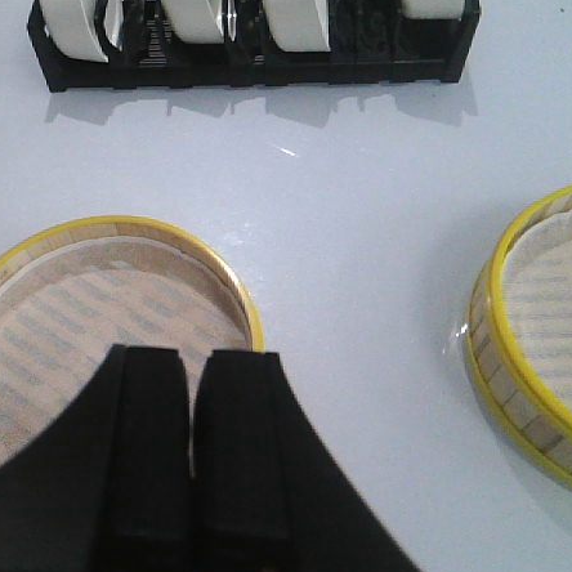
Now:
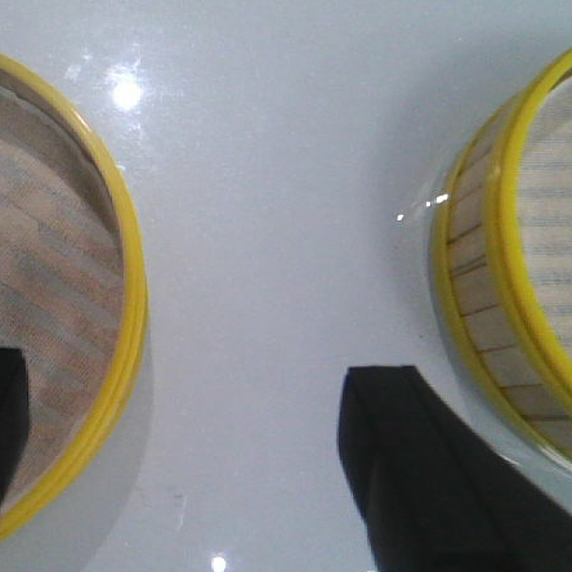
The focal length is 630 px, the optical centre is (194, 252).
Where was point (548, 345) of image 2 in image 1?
[531, 380]
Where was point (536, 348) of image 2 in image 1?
[525, 383]
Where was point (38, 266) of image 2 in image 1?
[194, 353]
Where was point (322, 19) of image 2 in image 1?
[371, 200]
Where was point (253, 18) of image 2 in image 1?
[324, 202]
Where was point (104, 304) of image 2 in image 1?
hidden
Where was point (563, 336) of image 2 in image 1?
[559, 389]
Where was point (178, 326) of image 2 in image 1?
hidden
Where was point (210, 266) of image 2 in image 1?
[306, 355]
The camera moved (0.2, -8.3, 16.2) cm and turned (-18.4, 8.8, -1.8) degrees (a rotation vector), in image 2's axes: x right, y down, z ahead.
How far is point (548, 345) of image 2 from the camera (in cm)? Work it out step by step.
In image 1: (531, 380)
Lens distortion: small
Corrected for the turn = (531, 380) rotated by (18.4, -8.8, 1.8) degrees = (410, 182)
Disparity in y = 182 − 345 = -163 px
Pixels from centre = 182 − 252 = -70 px
Depth = (focal length × move down − pixels from centre × move ahead) ÷ disparity = (630 × (-8.3) − (-70) × 16.2) ÷ (-163) = (-5229 − (-1134)) ÷ (-163) = -4095 ÷ (-163) = 25.1 cm
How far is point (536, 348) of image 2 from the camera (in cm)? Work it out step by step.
In image 1: (525, 383)
Lens distortion: small
Corrected for the turn = (525, 383) rotated by (18.4, -8.8, 1.8) degrees = (405, 184)
Disparity in y = 184 − 348 = -164 px
Pixels from centre = 184 − 252 = -68 px
Depth = (focal length × move down − pixels from centre × move ahead) ÷ disparity = (630 × (-8.3) − (-68) × 16.2) ÷ (-164) = (-5229 − (-1101.6)) ÷ (-164) = -4127.4 ÷ (-164) = 25.2 cm
